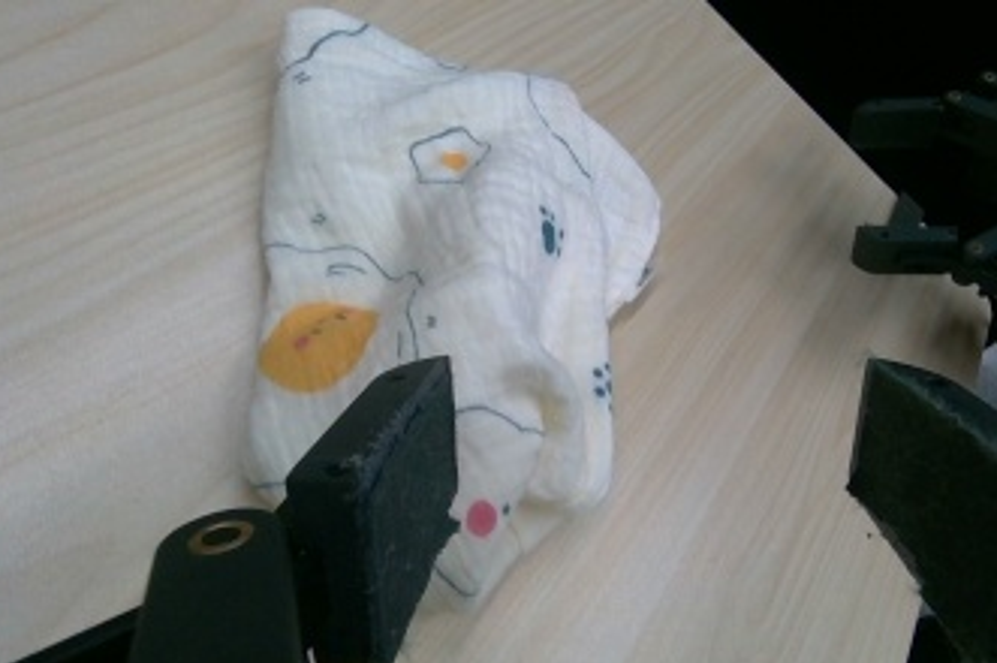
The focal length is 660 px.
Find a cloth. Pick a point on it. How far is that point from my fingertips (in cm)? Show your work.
Where the fingertips would meet: pixel (655, 405), depth ~ 11.4 cm
Cloth: pixel (465, 206), depth ~ 19.4 cm
Ahead = object depth - fingertip depth = 19.4 - 11.4 = 8.0 cm
Right of the fingertips ~ -4.9 cm
Down from the fingertips ~ -5.4 cm
Total distance = sqrt(ahead**2 + right**2 + down**2) = sqrt(8.0**2 + (-4.9)**2 + (-5.4)**2) = 10.8 cm
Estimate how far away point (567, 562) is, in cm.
21.1
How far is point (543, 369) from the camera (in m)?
0.173
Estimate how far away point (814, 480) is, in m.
0.281
